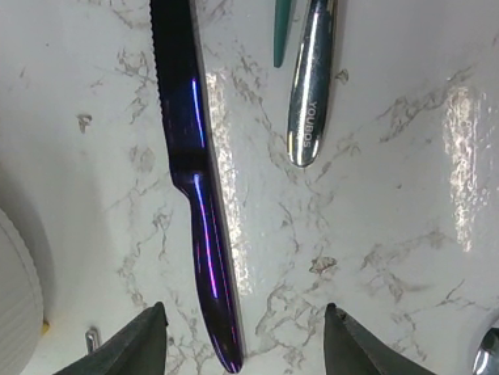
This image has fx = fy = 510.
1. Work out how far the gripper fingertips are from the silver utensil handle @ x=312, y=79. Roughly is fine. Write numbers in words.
ten centimetres
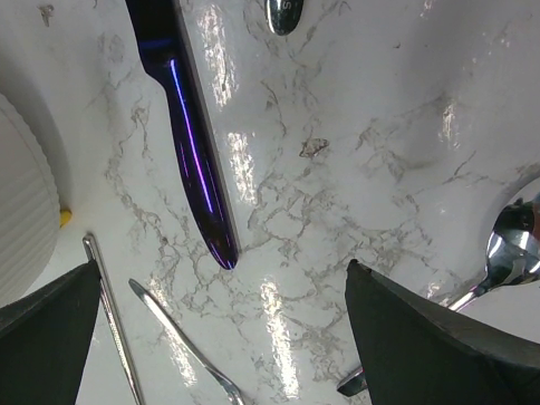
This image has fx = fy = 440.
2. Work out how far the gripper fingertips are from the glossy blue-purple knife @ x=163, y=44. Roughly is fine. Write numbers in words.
nine centimetres
